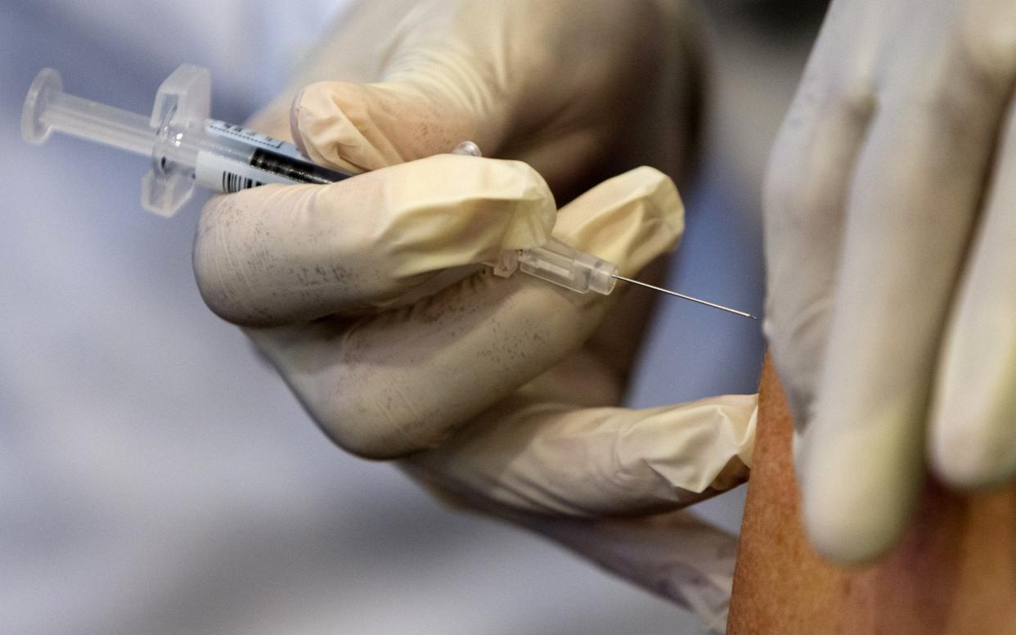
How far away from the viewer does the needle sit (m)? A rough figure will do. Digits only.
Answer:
0.24
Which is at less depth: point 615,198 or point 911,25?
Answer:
point 911,25
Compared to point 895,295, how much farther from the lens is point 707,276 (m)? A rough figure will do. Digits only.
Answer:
0.18
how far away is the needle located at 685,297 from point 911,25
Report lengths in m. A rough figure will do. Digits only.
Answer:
0.08
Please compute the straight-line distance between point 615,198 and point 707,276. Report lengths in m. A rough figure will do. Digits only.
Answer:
0.10
